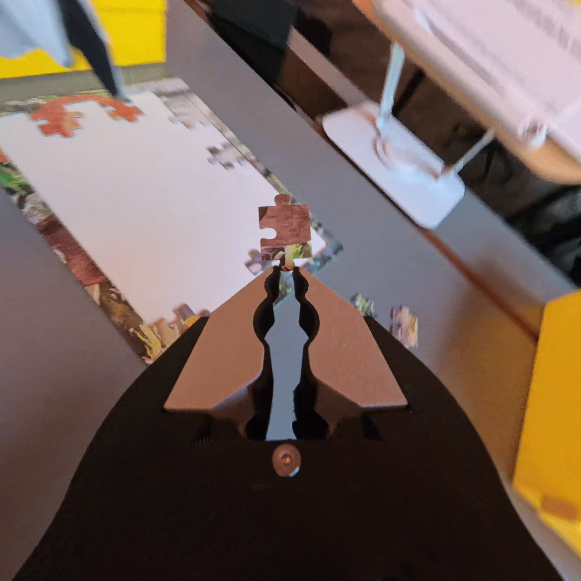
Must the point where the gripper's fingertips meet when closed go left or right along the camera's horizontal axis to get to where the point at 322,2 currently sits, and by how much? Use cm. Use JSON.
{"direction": "right", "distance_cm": 32.1}

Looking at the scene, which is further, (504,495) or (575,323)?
(575,323)

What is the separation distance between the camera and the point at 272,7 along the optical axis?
1.217ft

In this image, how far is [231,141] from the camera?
29.1cm

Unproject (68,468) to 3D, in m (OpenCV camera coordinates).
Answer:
(-0.132, 0.105, 0.145)

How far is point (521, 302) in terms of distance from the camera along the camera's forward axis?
337 mm

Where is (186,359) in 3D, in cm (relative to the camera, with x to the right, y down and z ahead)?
(-3.3, 2.2, 7.8)

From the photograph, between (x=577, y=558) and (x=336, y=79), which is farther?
(x=336, y=79)

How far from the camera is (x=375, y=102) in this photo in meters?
1.966

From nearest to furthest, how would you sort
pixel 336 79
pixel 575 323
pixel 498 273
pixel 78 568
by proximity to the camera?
pixel 78 568 → pixel 575 323 → pixel 498 273 → pixel 336 79

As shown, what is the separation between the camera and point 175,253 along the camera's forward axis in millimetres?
216

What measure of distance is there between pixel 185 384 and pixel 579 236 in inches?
84.25

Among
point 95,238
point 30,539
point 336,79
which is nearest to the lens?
point 30,539

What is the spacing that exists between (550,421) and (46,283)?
45.1 centimetres

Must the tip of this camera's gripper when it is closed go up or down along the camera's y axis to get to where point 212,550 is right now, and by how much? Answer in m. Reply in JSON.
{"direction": "down", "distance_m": 0.055}

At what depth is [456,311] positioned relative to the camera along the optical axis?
0.961ft

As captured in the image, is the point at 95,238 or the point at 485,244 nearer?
the point at 95,238

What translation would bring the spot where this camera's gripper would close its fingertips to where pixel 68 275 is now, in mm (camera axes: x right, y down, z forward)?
(-166, 2, 31)

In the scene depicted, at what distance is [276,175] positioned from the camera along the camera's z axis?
0.958 feet

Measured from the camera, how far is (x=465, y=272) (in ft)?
1.075

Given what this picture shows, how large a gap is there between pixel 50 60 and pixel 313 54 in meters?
0.399

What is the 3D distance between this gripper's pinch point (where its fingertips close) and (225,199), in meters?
0.147

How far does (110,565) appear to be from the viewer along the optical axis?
3.8cm

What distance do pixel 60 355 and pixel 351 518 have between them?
205 millimetres

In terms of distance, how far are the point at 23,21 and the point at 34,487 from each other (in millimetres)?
223

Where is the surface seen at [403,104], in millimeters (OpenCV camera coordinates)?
(724, -1189, 1556)

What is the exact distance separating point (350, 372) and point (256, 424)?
13.9 centimetres
